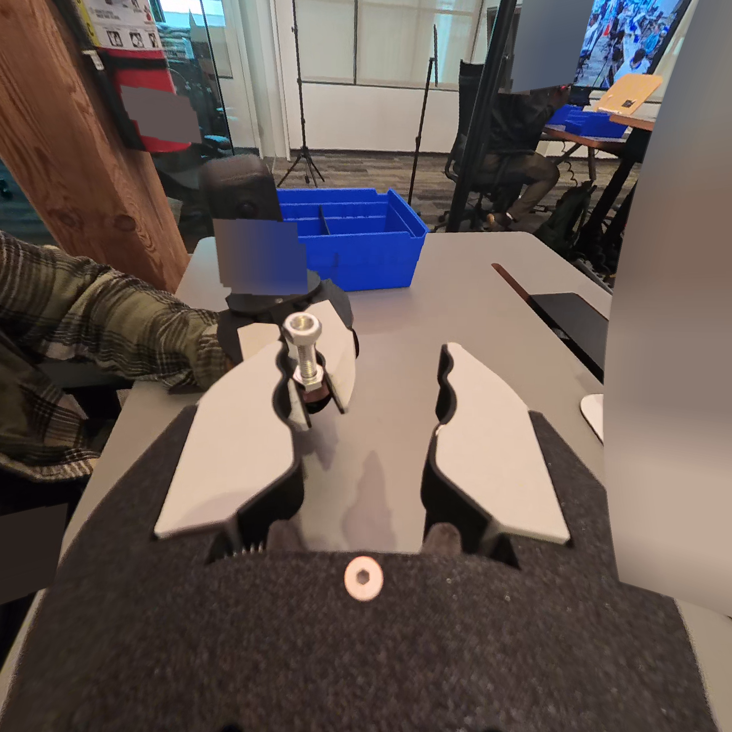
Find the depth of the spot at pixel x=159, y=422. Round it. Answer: about 0.3 metres
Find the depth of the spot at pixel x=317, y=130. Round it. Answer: about 4.1 metres
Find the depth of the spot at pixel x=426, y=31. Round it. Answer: about 3.7 metres
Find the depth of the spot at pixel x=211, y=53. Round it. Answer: about 3.1 metres
